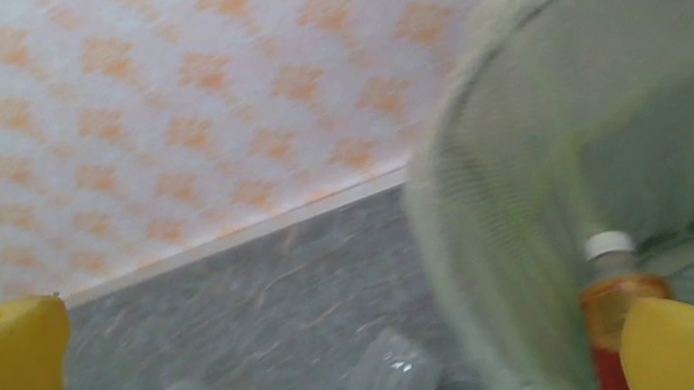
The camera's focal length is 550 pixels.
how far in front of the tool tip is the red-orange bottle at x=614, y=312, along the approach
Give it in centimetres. 18.9 cm
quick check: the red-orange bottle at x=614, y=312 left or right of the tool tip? right
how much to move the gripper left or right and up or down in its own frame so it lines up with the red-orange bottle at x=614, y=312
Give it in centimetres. right: 17.1 cm; down: 19.1 cm
